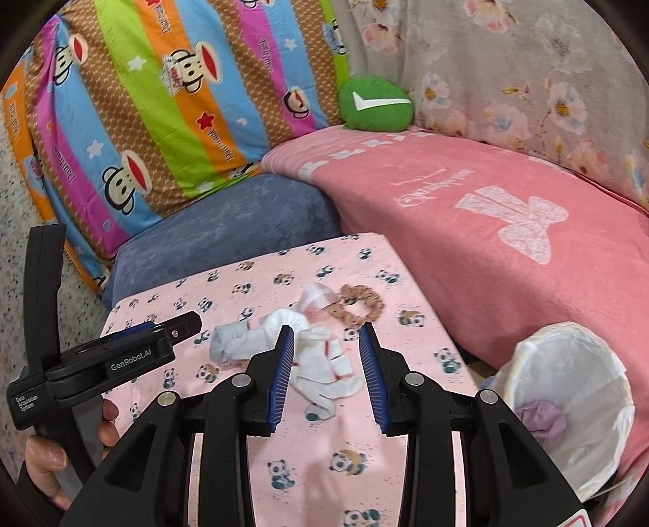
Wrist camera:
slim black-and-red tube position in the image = not visible
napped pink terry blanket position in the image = (466, 227)
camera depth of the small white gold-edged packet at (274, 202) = not found
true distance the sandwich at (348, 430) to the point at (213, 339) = not in this picture
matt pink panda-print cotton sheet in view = true
